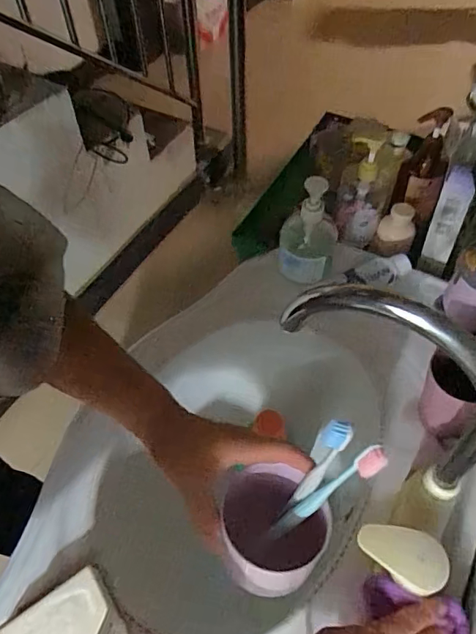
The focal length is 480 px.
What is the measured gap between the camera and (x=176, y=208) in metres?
1.677

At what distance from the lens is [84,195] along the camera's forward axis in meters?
1.377

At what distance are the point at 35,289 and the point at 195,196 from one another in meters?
1.392

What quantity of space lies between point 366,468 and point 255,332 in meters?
0.362

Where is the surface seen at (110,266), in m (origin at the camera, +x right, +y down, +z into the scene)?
(-0.459, -0.183, 1.730)

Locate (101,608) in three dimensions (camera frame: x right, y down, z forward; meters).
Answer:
(-0.126, 0.268, 0.443)

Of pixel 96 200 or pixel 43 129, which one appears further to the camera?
pixel 96 200

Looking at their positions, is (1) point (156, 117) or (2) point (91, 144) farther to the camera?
(1) point (156, 117)

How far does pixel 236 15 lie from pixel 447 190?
152.6cm

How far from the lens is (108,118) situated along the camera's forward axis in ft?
4.411

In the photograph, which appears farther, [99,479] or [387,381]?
[387,381]

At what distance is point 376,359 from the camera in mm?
662

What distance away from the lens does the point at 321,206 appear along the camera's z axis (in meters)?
0.657

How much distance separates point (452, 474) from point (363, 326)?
0.757 feet

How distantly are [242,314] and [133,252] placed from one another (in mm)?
1097

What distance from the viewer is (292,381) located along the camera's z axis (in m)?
0.720

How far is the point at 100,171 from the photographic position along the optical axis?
1.329 m

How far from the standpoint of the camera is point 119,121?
1.361 metres

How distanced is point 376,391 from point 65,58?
117.2cm

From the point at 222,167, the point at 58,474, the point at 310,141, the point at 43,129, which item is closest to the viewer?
the point at 58,474

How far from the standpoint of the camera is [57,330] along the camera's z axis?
0.382m

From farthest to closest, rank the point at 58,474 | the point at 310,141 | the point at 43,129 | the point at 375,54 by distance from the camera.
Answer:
the point at 375,54
the point at 43,129
the point at 310,141
the point at 58,474

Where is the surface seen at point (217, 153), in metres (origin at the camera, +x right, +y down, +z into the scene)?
(-0.084, -0.681, 2.004)
